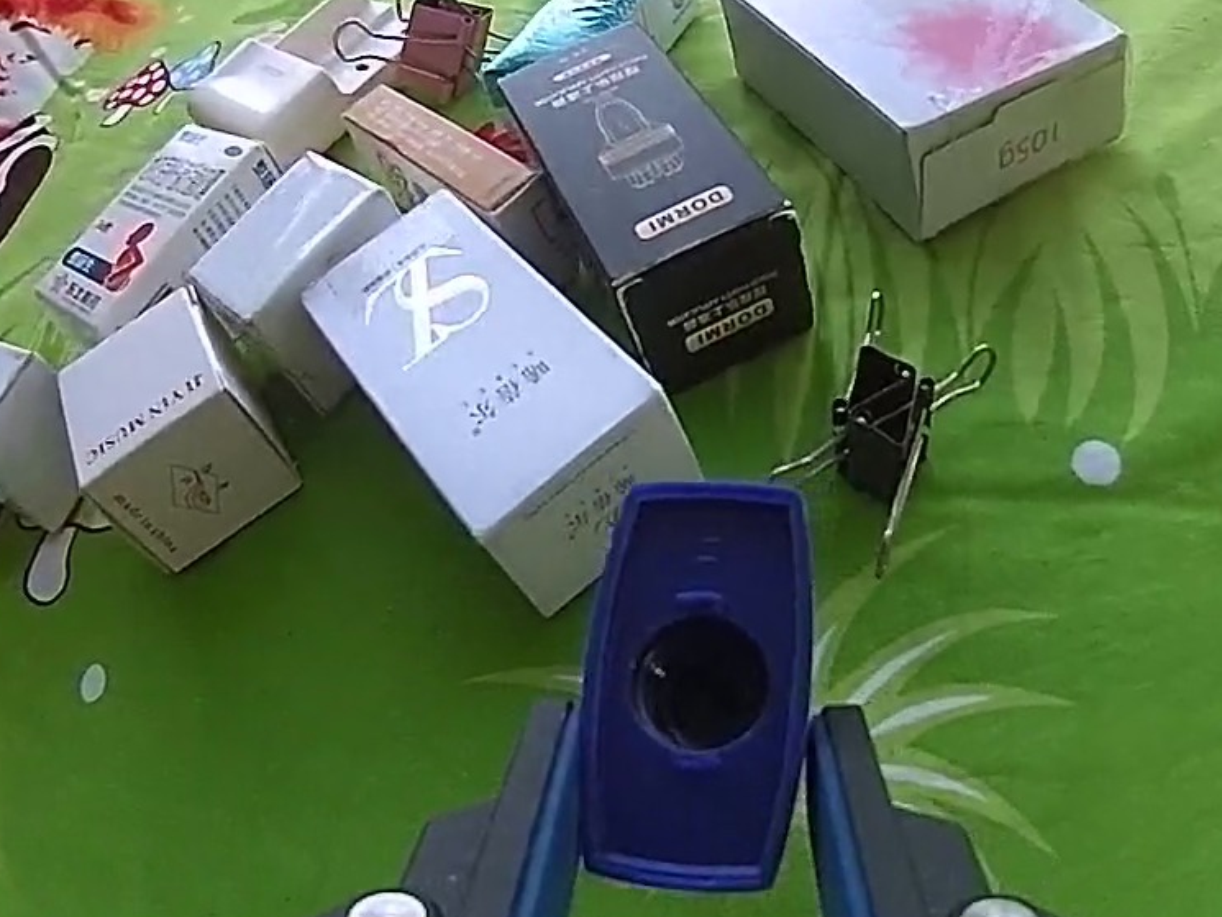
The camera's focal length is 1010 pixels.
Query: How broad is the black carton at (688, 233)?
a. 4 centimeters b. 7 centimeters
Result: a.
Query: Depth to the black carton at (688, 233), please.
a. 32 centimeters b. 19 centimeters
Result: b.
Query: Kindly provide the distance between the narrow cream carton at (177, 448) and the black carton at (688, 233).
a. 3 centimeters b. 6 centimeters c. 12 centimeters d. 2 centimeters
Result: c.
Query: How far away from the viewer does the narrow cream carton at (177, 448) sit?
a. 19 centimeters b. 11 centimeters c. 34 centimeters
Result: a.
